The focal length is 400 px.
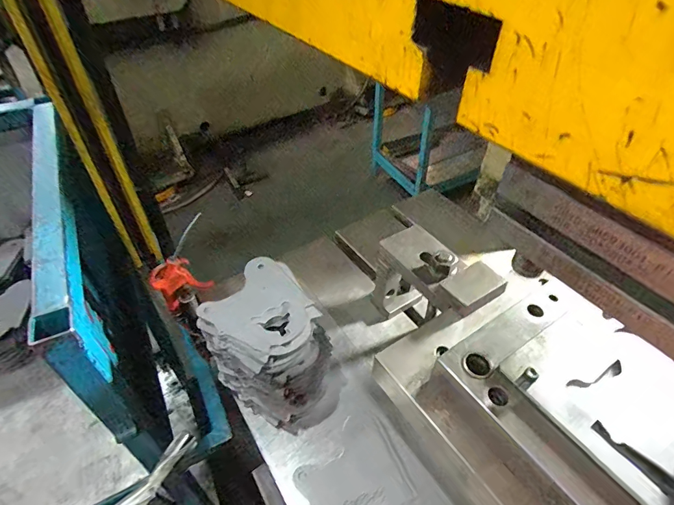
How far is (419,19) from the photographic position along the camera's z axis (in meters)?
0.159

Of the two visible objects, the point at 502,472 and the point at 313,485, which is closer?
the point at 502,472

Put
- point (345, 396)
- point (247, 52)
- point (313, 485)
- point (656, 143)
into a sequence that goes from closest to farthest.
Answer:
1. point (656, 143)
2. point (313, 485)
3. point (345, 396)
4. point (247, 52)

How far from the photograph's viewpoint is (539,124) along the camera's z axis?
0.134 m

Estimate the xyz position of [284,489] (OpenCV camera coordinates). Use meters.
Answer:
(-0.068, 0.303, 0.516)

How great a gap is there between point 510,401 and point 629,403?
0.372ft

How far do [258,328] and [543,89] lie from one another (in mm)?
443

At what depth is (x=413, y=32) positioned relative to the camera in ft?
0.532

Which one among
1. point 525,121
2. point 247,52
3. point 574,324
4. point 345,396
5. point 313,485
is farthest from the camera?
point 247,52

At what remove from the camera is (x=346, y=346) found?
68.6 cm

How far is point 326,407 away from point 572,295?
0.363 meters

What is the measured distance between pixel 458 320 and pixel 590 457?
7.92 inches

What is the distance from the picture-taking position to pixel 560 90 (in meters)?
0.125

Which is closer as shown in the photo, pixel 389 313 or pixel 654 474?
pixel 654 474

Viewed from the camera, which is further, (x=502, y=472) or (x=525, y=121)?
(x=502, y=472)

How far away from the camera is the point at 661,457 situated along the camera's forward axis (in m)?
0.352

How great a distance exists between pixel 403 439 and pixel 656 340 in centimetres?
32.4

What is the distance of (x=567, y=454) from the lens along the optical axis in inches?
14.19

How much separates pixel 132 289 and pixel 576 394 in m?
0.703

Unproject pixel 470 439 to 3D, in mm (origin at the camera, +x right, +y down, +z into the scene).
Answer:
(140, 196, 421)

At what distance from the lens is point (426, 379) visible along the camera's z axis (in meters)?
0.455

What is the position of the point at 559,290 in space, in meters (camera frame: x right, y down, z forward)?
(0.277, 0.047, 0.503)

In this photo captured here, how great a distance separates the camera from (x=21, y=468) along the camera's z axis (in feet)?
2.295
